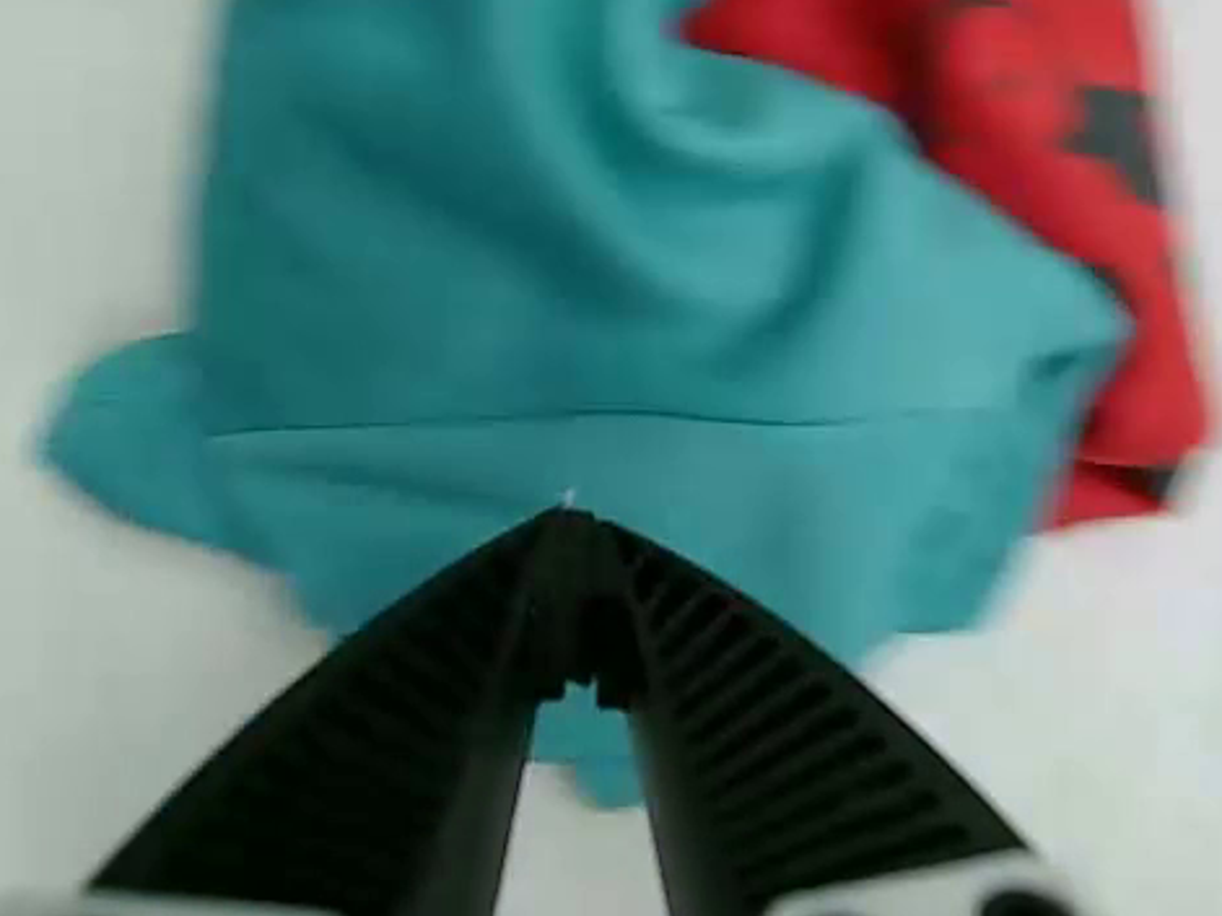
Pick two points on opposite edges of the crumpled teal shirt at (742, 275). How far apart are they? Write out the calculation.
True span: about 16.8 cm
Edges: (215, 65), (1081, 410)
Span in the image = sqrt((1081 - 215)^2 + (410 - 65)^2) = 932 px
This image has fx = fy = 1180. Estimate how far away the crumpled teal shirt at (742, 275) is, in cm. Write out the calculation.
Distance = focal length * true span / span in the image = 1180 * 16.8 / 932 = 21.3 cm
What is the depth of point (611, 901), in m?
0.216
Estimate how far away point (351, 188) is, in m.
0.209
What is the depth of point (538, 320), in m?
0.202
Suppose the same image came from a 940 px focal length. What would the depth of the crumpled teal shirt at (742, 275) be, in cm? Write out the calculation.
Distance = focal length * true span / span in the image = 940 * 16.8 / 932 = 16.9 cm
